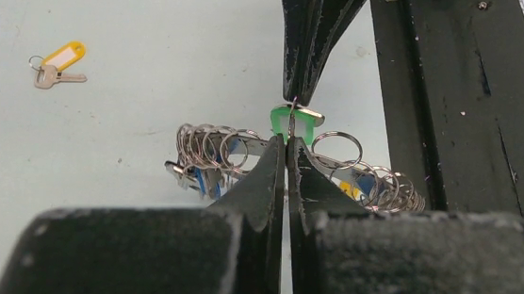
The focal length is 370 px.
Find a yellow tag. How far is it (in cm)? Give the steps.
Position in the image: (68, 55)
Endpoints: (52, 64), (83, 45)
Apparent size = √((83 − 52)² + (64 − 45)²) = 36 px
Physical size ≈ 3.7 cm
Depth = focal length × physical size / apparent size = 370 × 3.7 / 36 = 38.0 cm
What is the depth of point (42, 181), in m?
0.336
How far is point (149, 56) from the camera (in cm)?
38.9
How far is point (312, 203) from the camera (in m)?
0.082
